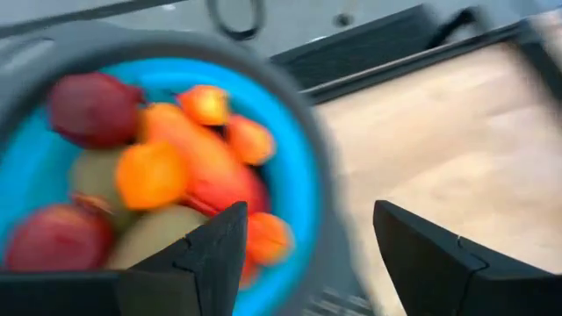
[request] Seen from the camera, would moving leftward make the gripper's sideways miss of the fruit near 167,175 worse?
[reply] No.
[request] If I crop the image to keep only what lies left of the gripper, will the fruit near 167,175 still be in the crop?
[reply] Yes.
